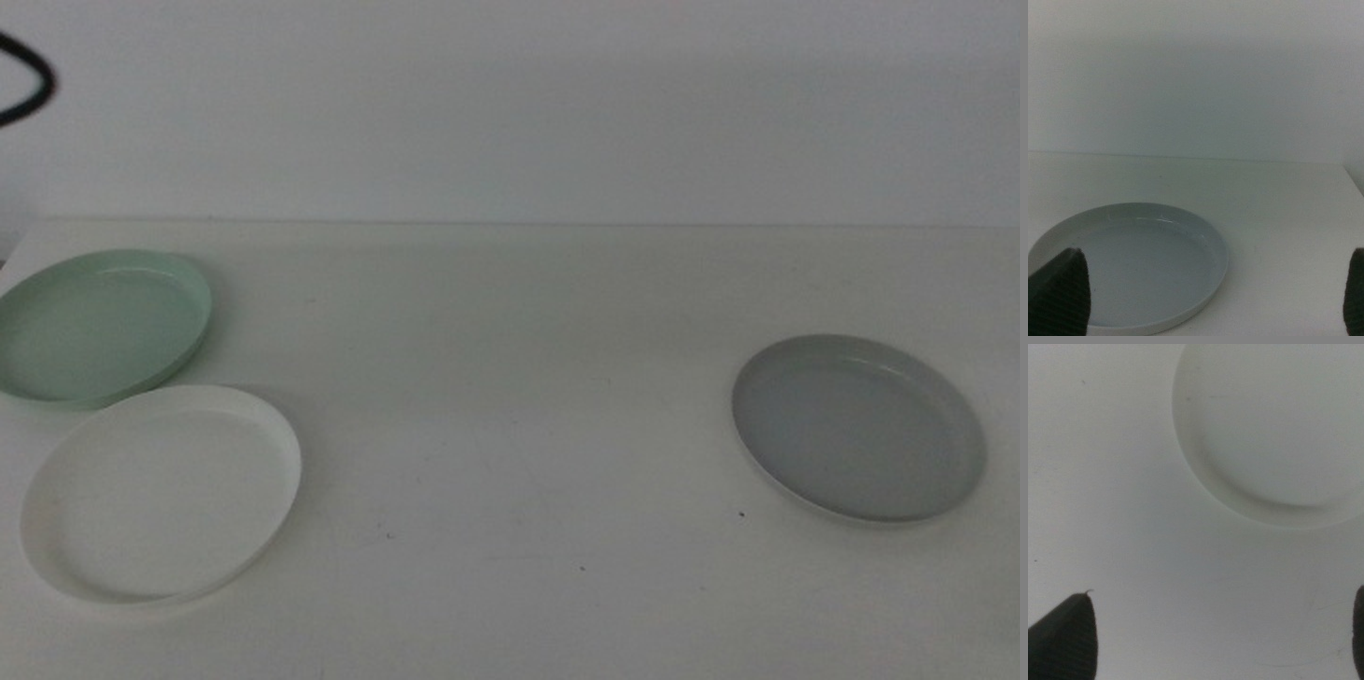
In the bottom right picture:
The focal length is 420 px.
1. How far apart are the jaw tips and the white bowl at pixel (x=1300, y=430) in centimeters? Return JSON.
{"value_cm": 22.2}
